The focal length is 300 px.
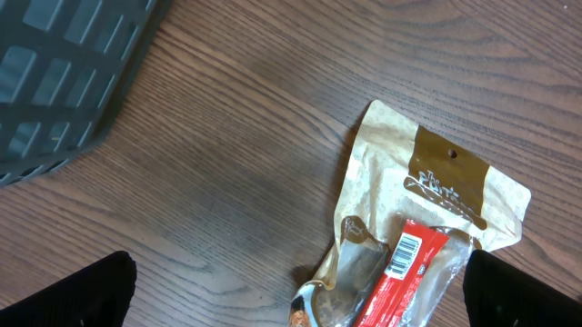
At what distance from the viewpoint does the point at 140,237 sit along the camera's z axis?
0.254 meters

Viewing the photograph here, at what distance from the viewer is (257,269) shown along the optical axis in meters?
0.255

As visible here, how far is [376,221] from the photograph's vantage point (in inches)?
8.46

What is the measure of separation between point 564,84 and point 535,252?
0.143 m

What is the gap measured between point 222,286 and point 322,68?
204 millimetres

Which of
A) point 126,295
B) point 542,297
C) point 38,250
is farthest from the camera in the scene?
point 38,250

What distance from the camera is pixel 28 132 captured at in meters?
0.151

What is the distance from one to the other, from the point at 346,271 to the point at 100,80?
0.222 metres

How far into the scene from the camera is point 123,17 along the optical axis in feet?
0.563

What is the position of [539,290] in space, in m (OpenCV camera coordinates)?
(0.058, 0.029, 0.068)

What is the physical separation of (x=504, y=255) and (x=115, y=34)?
336 millimetres

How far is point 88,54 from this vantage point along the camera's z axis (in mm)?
160

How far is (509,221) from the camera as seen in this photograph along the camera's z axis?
229 mm

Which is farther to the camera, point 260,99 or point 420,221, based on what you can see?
point 260,99

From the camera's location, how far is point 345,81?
239mm

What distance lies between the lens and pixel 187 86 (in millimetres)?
242

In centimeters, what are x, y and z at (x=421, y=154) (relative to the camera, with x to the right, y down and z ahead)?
(9.9, -0.7, 22.4)

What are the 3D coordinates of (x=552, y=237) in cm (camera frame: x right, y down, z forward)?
(22.2, 6.3, 24.9)

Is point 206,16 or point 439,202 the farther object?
point 206,16

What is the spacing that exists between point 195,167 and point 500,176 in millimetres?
254

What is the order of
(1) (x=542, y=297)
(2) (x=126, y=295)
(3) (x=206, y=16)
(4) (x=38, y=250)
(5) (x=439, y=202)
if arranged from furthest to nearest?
(4) (x=38, y=250)
(3) (x=206, y=16)
(5) (x=439, y=202)
(2) (x=126, y=295)
(1) (x=542, y=297)

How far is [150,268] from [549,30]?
385 mm
